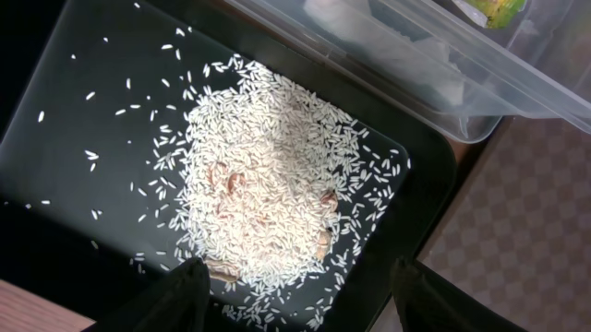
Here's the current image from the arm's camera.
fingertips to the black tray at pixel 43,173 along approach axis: 4.0in
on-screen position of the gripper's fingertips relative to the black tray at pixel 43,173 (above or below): Below
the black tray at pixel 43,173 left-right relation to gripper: Left
